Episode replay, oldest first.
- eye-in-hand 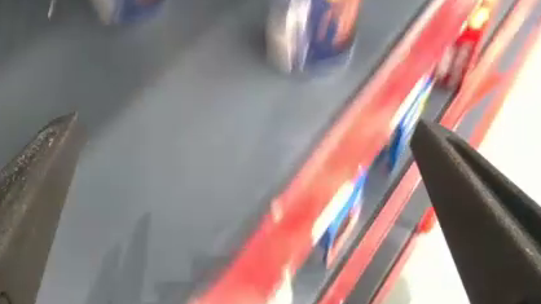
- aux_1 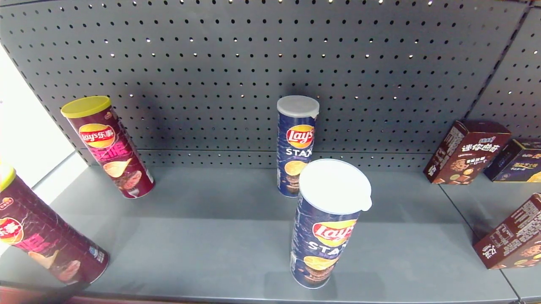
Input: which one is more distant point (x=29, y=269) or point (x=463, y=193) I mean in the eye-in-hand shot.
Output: point (x=463, y=193)
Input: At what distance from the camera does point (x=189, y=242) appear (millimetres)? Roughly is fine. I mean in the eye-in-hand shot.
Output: 197 millimetres
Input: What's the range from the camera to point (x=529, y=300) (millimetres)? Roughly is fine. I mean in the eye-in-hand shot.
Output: 84 millimetres
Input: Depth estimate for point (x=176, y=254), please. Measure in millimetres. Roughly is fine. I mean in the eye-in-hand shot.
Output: 193 millimetres
